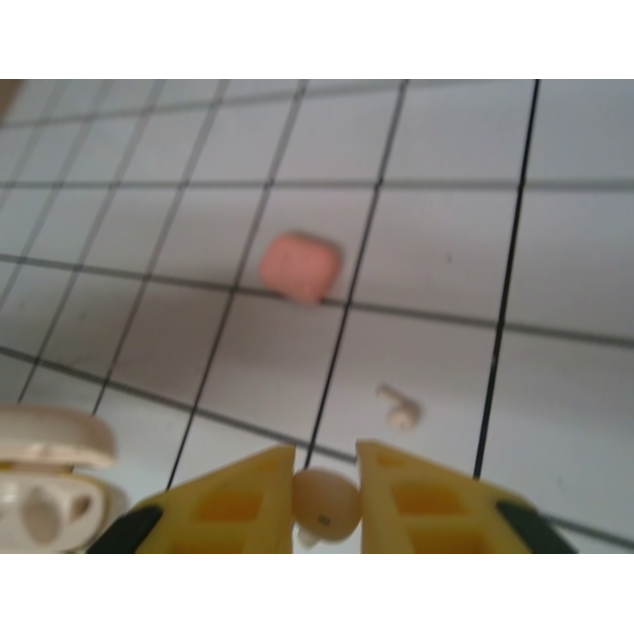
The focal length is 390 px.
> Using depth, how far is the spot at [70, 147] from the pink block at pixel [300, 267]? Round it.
0.40 meters.
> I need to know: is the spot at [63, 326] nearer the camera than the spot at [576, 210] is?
No.
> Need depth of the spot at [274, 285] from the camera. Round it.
0.29 meters.
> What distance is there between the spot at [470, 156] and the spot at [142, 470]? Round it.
0.34 meters.
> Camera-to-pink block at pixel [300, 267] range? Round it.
0.28 meters.
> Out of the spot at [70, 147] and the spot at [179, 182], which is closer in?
The spot at [179, 182].
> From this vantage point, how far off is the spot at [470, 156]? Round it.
0.28 meters.
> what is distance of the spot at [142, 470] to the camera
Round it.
0.29 meters.
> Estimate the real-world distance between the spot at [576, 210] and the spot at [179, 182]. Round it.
0.34 meters.
